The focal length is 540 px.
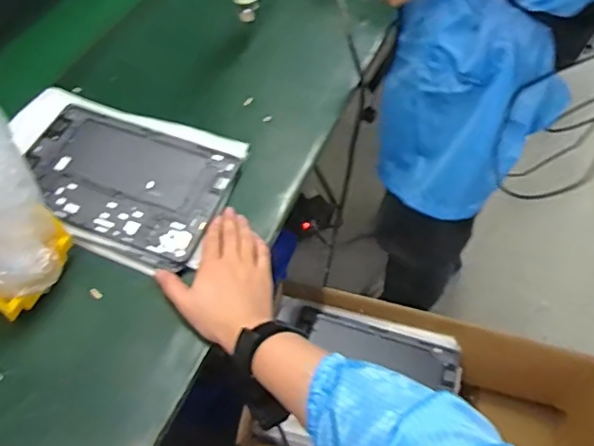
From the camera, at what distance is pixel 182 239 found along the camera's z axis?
0.61 m

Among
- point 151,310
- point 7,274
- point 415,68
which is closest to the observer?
point 7,274

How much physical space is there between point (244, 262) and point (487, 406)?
0.60m

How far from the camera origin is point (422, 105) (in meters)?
0.81

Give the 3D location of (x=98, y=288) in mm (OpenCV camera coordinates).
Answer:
(-216, 71, 571)

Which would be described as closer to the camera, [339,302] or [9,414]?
[9,414]

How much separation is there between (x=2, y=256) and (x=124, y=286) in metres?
0.13

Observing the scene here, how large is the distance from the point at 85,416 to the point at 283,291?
453 mm

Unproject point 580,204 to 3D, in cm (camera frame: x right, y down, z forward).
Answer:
(71.2, -4.7, 146.6)

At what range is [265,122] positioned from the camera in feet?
2.43

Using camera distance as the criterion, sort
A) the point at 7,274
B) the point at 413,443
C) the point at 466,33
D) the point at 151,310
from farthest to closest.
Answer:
the point at 466,33 > the point at 151,310 > the point at 7,274 > the point at 413,443

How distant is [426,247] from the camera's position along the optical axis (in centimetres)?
105.8

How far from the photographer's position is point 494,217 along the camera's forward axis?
150.3cm

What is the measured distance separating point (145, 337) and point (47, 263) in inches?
4.89

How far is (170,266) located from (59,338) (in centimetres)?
13.6

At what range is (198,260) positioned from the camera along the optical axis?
585mm

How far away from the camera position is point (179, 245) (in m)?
0.60

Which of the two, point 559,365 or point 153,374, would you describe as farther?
point 559,365

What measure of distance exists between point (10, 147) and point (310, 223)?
1.02m

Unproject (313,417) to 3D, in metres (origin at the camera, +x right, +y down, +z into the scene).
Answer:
(0.011, 0.152, 0.431)

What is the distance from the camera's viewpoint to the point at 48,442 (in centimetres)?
48.1

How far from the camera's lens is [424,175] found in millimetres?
863

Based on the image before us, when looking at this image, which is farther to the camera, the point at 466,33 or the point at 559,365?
the point at 559,365
